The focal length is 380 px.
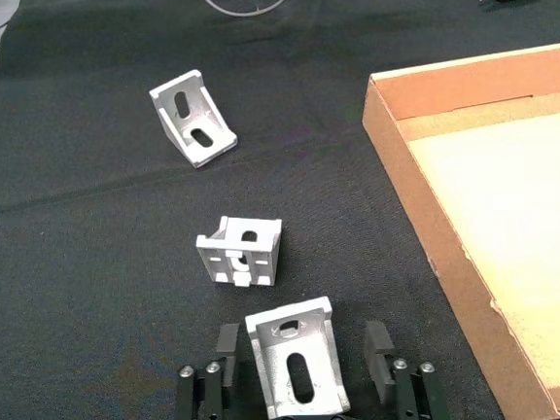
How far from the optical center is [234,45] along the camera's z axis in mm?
330

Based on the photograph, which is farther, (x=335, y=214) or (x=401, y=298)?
(x=335, y=214)

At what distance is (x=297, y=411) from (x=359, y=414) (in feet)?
0.089

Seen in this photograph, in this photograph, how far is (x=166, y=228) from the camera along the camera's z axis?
226 mm

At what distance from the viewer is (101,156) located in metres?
0.261

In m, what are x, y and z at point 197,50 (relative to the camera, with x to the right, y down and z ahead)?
(-0.071, -0.139, 0.328)

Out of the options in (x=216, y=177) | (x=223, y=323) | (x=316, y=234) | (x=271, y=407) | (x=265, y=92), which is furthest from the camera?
(x=265, y=92)

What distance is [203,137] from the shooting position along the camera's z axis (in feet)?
0.873

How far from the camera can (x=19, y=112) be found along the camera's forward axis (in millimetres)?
289

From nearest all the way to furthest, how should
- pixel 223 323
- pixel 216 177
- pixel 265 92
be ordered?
pixel 223 323 → pixel 216 177 → pixel 265 92

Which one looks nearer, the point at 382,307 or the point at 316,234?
the point at 382,307

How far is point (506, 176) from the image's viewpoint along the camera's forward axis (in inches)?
9.51

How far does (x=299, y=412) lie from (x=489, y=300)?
0.306ft

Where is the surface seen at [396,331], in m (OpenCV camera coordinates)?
(0.057, 0.059, 0.189)

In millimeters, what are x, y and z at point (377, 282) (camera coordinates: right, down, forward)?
(52, 38, 204)

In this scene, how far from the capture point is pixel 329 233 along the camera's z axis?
0.725 feet

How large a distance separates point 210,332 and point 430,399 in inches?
4.21

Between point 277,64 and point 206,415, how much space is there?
27.0 cm

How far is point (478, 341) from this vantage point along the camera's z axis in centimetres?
17.4

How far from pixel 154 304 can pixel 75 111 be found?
178 millimetres

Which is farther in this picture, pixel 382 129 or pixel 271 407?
pixel 382 129

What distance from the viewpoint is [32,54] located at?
33.1 centimetres

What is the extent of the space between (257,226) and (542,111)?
0.224 m
